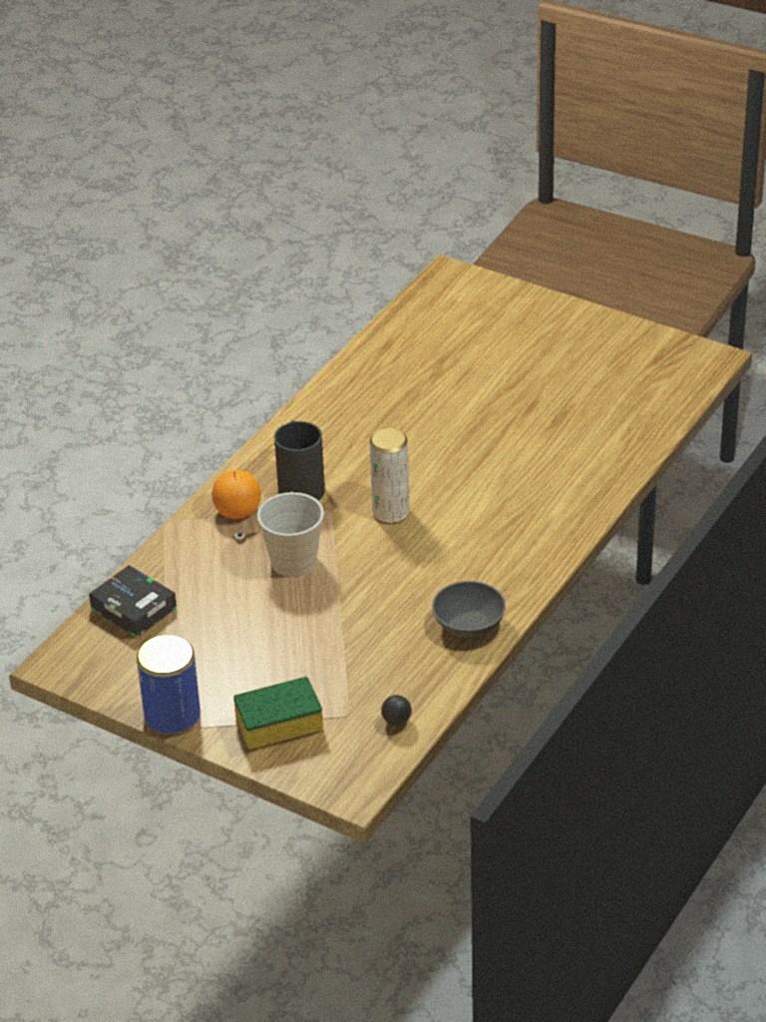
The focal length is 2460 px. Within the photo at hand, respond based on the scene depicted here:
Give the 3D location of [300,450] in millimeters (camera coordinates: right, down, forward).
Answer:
(-115, -84, 3438)

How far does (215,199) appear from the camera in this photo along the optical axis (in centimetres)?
530.9

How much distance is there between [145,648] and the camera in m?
3.123

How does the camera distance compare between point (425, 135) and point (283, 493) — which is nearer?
point (283, 493)

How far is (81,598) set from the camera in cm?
433.6

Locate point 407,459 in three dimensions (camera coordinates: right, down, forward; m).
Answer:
(0.034, -0.071, 3.412)

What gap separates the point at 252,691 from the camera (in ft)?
10.365

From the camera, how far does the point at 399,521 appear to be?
347.0 cm

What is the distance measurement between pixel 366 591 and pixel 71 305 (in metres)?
1.847

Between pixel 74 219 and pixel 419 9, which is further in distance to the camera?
pixel 419 9

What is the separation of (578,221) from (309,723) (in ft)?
5.020

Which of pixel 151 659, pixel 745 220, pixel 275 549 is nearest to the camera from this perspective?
pixel 151 659

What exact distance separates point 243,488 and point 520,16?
274.6 cm

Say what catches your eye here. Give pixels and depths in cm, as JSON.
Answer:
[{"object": "cup", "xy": [291, 532], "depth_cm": 341.7}, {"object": "sponge", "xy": [278, 712], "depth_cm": 312.9}]

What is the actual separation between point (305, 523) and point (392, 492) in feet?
0.425

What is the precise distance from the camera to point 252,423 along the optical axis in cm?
470.4

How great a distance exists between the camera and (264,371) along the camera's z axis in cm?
482.9

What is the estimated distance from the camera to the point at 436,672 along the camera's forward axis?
127.33 inches
